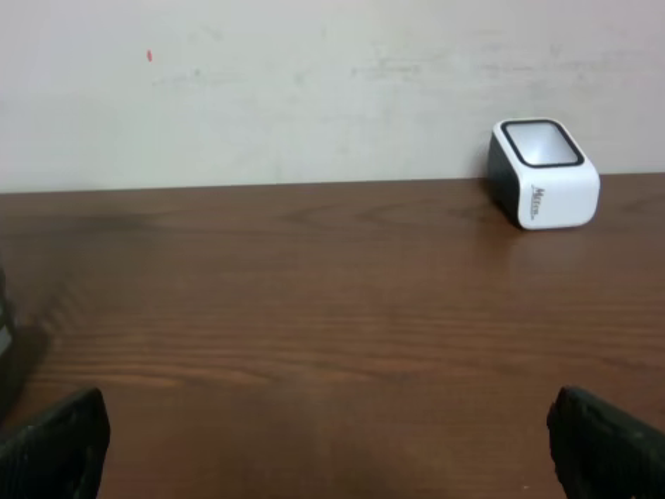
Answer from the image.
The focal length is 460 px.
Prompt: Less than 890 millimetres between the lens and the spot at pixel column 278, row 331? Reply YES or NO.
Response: YES

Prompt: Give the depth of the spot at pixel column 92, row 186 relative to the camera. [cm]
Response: approx. 63.6 centimetres

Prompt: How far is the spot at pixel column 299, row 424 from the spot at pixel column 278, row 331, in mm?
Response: approx. 94 millimetres

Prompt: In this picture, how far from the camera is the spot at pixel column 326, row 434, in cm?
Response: approx. 28.6 centimetres

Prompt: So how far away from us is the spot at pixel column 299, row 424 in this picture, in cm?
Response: approx. 29.3 centimetres

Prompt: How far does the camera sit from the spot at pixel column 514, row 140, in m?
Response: approx. 0.516 metres

